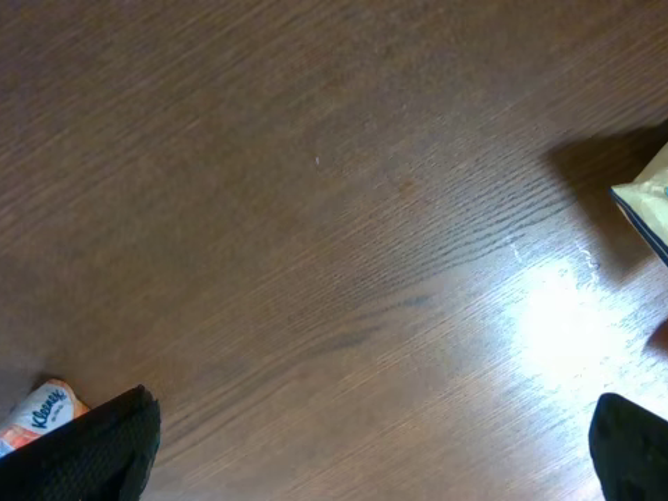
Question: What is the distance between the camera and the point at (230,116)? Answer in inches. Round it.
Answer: 10 in.

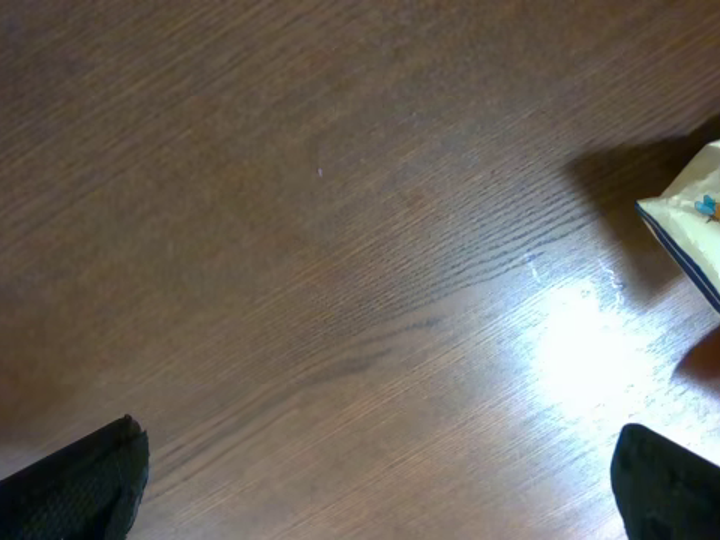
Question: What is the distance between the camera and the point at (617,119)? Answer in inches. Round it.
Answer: 11 in.

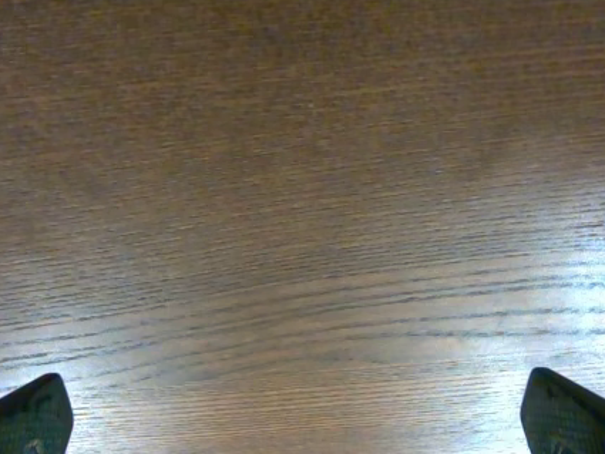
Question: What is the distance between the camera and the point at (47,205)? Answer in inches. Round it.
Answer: 6 in.

